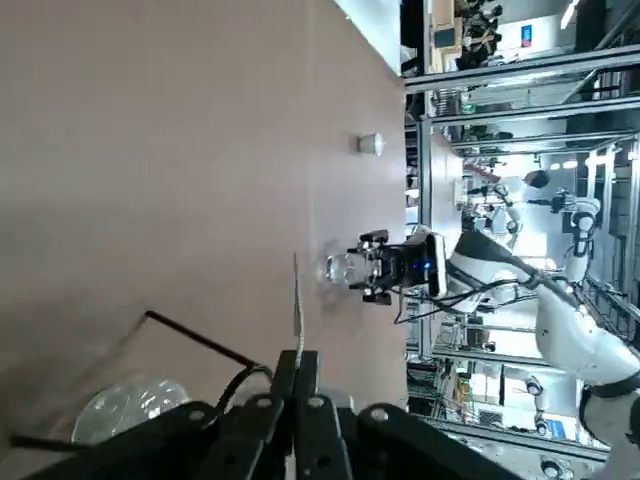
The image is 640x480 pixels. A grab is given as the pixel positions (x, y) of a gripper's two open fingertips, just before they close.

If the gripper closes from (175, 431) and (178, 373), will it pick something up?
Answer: No

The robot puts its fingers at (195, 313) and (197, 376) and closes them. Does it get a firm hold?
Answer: No

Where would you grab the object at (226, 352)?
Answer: [[216, 340], [216, 406]]

